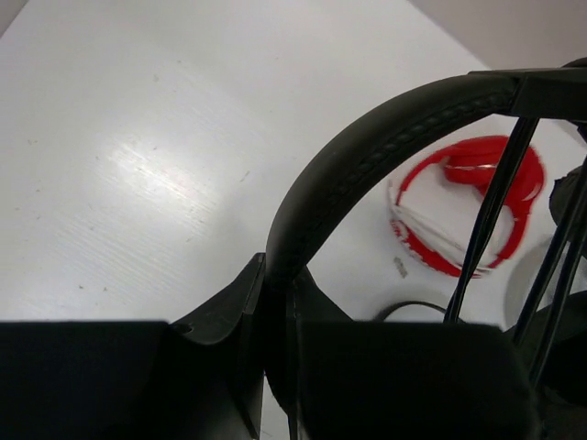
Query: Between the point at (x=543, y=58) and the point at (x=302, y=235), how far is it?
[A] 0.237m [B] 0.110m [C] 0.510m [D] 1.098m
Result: C
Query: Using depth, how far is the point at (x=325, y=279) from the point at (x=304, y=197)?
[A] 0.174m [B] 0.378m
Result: B
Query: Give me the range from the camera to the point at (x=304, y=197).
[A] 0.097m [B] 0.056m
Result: A
